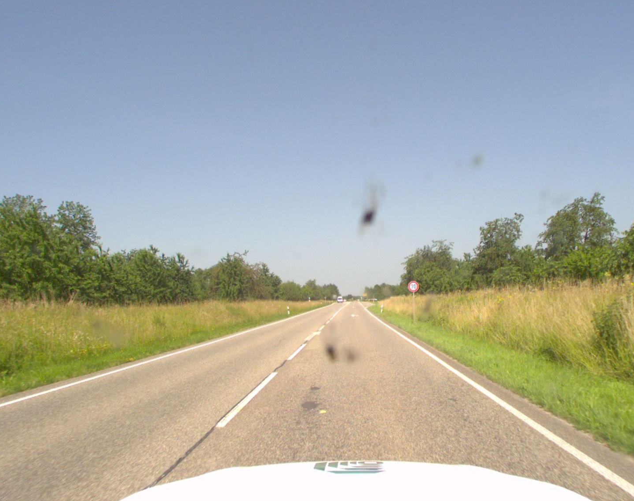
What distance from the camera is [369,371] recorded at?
901cm

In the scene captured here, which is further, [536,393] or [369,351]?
[369,351]

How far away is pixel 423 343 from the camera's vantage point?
1435cm

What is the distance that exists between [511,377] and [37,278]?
2972 cm

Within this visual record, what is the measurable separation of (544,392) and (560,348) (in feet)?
7.55

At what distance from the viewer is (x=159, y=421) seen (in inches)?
221

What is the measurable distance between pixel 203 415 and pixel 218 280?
68170 millimetres

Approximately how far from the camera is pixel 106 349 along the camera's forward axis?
13.5m

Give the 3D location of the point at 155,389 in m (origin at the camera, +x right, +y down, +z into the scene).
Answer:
(-2.90, 2.52, 7.71)

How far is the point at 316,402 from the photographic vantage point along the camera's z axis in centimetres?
636

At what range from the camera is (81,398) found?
7.17 metres

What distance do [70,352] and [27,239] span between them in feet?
60.0

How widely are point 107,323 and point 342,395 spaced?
1280cm

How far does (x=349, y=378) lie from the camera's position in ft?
27.1

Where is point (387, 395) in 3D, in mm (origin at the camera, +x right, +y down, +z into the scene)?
(1166, 2342, 6682)

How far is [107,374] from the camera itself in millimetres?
9690

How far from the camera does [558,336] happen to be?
878 centimetres

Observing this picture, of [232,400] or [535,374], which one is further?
[535,374]

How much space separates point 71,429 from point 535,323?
11017 mm

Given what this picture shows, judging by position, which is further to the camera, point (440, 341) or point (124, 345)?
point (124, 345)

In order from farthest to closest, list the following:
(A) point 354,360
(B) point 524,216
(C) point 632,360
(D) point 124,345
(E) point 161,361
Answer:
(B) point 524,216 → (D) point 124,345 → (E) point 161,361 → (A) point 354,360 → (C) point 632,360

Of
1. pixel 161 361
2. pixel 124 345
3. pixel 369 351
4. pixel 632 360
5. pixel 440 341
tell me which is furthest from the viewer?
pixel 124 345

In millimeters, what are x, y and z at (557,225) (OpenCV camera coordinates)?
(27174, -2674, 46959)
